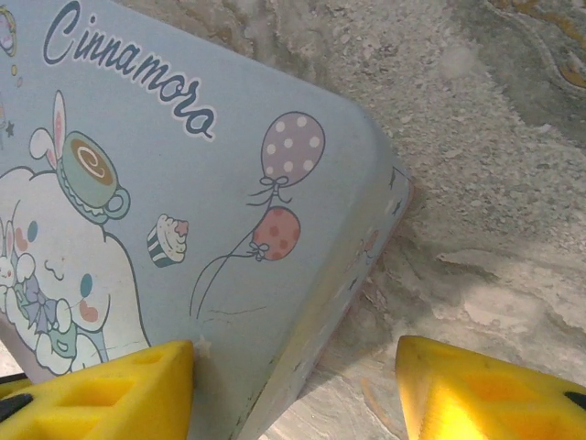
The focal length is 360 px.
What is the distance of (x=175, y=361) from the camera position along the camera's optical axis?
0.080m

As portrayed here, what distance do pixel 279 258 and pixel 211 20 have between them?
0.519 feet

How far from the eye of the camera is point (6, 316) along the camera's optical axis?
13.4 centimetres

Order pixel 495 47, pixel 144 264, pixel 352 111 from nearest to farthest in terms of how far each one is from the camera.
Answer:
pixel 352 111 < pixel 144 264 < pixel 495 47

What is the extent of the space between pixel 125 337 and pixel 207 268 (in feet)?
0.125

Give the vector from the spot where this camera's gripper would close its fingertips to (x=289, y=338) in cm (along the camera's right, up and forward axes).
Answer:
(-0.2, 0.8, -1.1)

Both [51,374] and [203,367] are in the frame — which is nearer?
[203,367]

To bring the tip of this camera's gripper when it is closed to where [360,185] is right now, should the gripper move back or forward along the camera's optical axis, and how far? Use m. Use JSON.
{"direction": "back", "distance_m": 0.017}

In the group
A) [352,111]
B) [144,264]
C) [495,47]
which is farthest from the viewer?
[495,47]

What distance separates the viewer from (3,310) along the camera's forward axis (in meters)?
0.135

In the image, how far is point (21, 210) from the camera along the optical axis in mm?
131

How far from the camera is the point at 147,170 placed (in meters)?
0.102

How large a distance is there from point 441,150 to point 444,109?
0.016 meters

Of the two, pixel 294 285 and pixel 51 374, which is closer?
pixel 294 285

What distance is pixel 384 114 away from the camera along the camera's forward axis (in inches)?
5.73

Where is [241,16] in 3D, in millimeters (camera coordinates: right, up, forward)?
(-27, 101, 178)

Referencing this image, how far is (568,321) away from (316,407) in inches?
4.03

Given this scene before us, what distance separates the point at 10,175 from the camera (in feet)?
0.444

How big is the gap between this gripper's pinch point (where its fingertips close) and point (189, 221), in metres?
0.045

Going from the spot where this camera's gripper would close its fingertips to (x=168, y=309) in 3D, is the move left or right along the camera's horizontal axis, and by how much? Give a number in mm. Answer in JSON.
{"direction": "left", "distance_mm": 36}

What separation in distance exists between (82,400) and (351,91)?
13.8cm

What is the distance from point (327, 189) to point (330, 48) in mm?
104

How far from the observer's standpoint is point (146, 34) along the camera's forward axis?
0.104m

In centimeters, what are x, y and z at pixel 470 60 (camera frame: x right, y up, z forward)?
(6.5, 5.9, 13.2)

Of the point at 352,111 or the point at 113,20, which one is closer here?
the point at 352,111

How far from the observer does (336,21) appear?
15.5 centimetres

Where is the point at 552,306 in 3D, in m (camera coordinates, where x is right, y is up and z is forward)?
(0.087, -0.029, 0.120)
